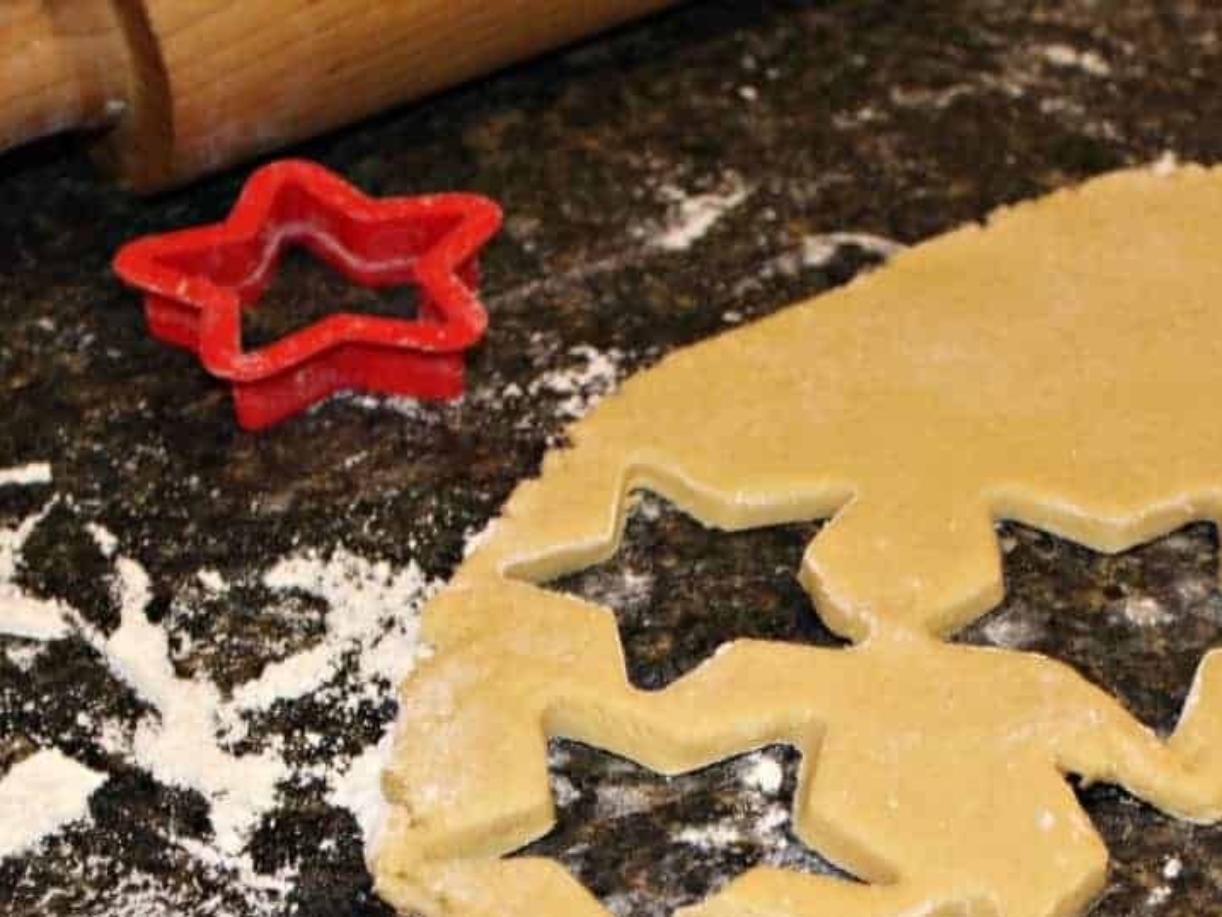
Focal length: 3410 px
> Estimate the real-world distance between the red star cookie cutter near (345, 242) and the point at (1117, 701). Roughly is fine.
~7in.
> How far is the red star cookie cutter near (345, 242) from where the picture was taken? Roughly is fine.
~27in.
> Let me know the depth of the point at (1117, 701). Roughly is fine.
~24in.
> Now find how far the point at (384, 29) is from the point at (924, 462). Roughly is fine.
~6in.
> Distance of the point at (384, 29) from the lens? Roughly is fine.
~27in.
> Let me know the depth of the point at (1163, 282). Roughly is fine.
~26in.
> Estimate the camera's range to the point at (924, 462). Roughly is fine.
~25in.
